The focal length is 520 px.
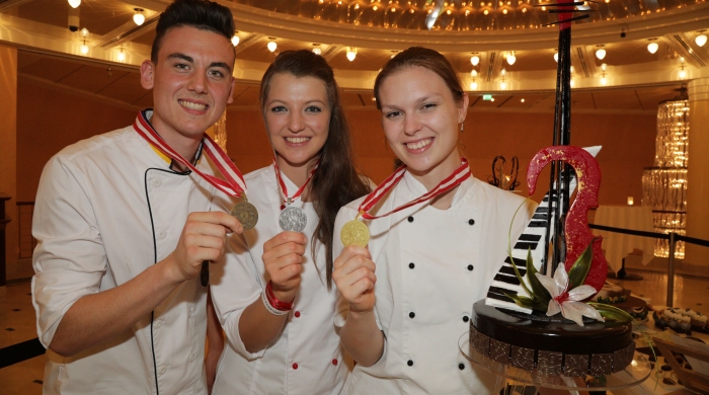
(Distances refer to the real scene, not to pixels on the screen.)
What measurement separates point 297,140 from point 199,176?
42 centimetres

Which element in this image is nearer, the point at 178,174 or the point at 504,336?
the point at 504,336

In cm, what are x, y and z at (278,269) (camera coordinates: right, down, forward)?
(-25, 23, 167)

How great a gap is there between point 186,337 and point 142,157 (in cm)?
70

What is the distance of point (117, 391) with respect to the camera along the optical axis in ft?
6.12

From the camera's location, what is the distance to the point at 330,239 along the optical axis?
2.22 meters

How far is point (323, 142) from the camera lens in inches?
88.3

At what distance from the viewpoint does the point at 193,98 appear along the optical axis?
1.94 meters

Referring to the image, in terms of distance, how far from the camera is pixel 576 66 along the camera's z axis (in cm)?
1098

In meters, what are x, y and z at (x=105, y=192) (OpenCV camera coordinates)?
(-0.87, -0.02, 1.82)

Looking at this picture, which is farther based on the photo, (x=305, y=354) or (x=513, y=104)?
(x=513, y=104)

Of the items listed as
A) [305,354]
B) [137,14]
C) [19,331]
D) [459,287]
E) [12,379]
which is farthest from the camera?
[137,14]

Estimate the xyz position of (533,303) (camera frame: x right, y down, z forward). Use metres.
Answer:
(0.49, 0.29, 1.41)

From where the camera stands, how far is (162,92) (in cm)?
195

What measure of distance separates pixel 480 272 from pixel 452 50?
9.10 meters

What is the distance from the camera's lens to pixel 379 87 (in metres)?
1.89

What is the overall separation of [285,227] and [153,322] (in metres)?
0.60

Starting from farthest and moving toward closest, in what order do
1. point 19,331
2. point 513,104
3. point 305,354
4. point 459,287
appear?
1. point 513,104
2. point 19,331
3. point 305,354
4. point 459,287

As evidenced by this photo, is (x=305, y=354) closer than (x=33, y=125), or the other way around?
(x=305, y=354)

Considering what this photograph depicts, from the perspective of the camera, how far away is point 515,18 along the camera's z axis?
364 inches

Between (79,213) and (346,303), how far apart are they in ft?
3.25

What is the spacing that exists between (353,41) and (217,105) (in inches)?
328

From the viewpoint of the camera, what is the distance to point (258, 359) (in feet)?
6.95
